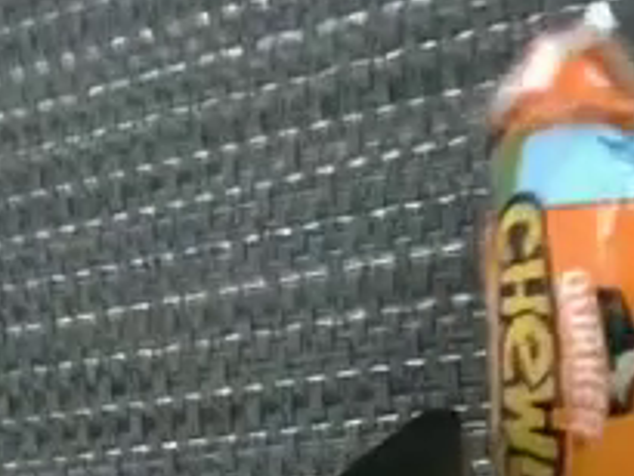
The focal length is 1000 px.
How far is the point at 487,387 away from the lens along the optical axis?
0.422 feet

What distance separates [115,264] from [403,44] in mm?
56

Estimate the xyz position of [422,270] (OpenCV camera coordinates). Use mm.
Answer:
(14, 4, 134)

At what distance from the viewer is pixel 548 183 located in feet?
0.324

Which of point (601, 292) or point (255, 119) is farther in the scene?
point (255, 119)

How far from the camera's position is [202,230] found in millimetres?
153

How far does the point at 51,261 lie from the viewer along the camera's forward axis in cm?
16.7

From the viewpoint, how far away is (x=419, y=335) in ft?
0.439

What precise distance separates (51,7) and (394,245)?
7.3cm

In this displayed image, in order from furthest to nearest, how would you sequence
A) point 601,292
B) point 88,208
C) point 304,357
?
point 88,208 > point 304,357 > point 601,292

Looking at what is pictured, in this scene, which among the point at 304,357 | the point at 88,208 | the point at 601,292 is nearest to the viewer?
the point at 601,292

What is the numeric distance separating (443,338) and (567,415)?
3.8cm

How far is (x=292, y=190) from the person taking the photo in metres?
0.146

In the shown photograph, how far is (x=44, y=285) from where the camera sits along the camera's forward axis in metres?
0.167

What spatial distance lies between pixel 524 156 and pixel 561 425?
0.028 meters

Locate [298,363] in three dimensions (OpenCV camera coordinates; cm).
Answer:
(-0.2, 1.8, 14.3)

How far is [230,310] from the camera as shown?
14.9 centimetres

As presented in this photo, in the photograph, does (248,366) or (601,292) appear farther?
(248,366)

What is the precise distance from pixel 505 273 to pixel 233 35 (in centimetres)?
6.8

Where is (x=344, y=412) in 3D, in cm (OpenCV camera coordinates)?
(0.4, 2.4, 13.9)

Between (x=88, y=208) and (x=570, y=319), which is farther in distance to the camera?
(x=88, y=208)

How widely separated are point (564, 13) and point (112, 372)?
0.086 m

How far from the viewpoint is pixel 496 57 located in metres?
0.131
